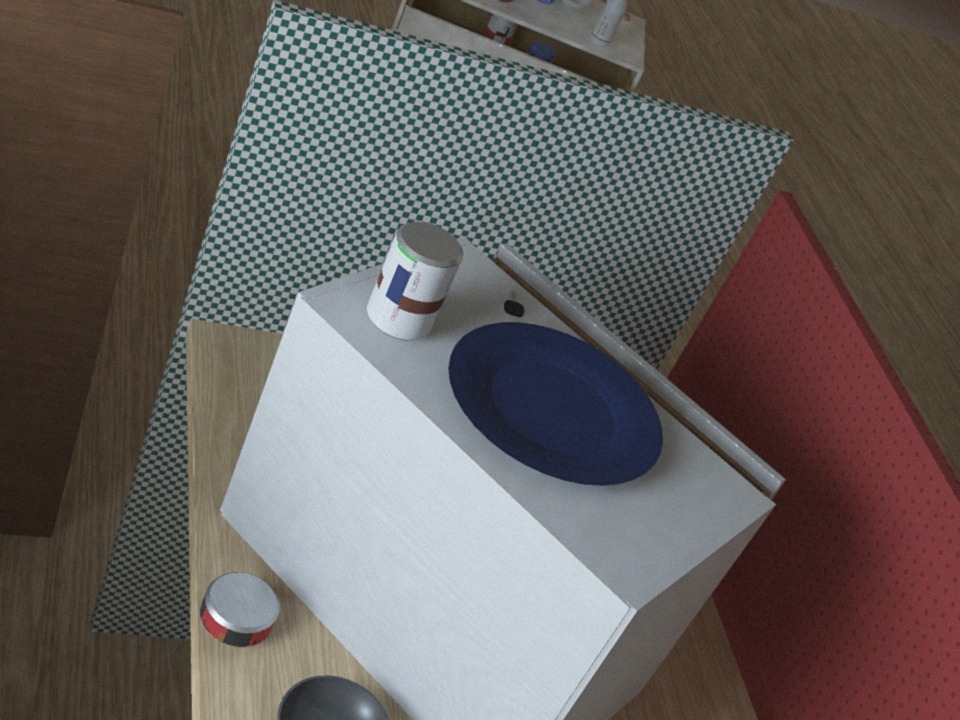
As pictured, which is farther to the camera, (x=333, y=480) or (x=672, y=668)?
(x=672, y=668)

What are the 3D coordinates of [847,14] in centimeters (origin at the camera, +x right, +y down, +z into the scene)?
(173.9, -163.5, 635.3)

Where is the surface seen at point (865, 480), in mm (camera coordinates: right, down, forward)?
(476, 149, 1659)

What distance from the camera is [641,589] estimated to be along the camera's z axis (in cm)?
128.4

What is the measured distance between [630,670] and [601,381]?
0.321m

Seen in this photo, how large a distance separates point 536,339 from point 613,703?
434 millimetres

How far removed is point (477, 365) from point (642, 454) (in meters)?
0.199

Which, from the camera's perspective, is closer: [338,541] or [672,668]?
[338,541]

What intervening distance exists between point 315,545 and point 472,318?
1.037 feet

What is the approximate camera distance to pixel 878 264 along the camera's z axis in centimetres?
448.3

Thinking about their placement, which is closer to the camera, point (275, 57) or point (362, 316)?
point (362, 316)

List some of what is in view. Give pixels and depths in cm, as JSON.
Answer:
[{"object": "key", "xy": [513, 306], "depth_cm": 155.7}]

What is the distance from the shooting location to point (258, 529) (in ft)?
5.244

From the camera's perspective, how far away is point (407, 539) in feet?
4.699

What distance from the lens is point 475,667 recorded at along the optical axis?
1.421m

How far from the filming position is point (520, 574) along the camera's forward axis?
1339mm

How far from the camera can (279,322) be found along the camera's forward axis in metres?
1.922

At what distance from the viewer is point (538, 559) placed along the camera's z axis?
1317 millimetres
